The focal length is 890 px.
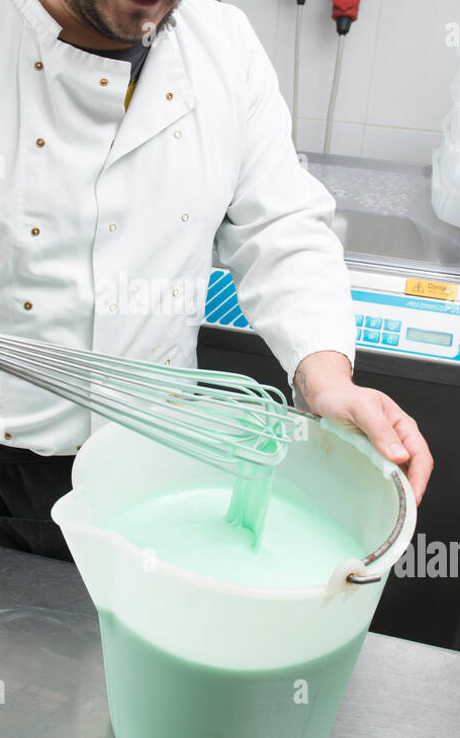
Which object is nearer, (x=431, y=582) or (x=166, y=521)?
(x=166, y=521)

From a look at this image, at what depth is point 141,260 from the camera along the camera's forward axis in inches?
47.1

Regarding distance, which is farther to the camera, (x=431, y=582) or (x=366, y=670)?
(x=431, y=582)

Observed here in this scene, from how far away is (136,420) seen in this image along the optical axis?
743mm

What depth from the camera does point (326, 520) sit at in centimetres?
87

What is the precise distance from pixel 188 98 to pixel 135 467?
0.58m

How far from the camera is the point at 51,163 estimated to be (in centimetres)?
112

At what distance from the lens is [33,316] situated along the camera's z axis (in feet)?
3.82

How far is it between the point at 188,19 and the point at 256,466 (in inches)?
31.2

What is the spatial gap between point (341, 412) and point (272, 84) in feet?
2.04

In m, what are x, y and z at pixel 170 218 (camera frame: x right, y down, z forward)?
(-0.08, -0.21, 1.21)

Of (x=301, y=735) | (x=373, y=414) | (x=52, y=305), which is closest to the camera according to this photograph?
(x=301, y=735)

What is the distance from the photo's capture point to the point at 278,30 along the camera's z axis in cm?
239

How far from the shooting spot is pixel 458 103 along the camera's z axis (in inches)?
74.8

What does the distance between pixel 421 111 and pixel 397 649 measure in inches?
69.4

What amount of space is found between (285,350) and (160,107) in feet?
1.20

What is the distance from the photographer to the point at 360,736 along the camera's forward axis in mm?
847

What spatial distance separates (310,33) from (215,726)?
2072 mm

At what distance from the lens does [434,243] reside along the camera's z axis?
1.95 m

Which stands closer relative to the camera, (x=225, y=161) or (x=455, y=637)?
(x=225, y=161)

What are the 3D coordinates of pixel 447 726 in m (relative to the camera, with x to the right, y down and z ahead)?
(0.20, 0.34, 0.87)

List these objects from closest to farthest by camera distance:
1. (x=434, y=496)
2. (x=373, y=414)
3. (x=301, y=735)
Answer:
(x=301, y=735) → (x=373, y=414) → (x=434, y=496)

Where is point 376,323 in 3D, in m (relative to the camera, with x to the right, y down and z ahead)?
(0.27, -0.09, 1.68)
